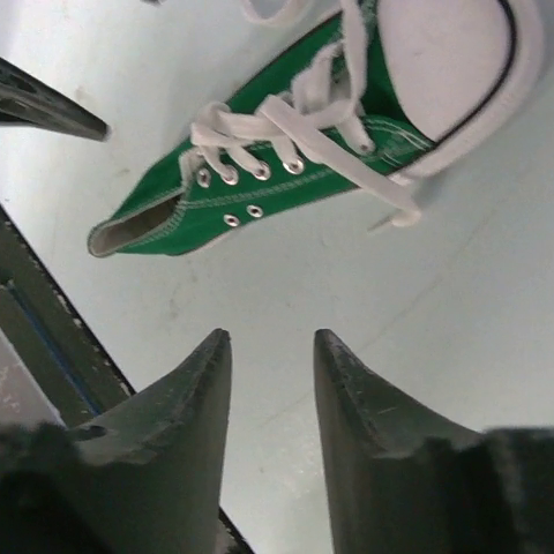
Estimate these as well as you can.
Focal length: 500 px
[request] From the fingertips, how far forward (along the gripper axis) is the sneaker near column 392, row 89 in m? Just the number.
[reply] 0.122
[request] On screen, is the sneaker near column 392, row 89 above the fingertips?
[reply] yes
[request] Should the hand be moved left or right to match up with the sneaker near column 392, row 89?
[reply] right
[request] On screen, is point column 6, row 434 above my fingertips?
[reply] no
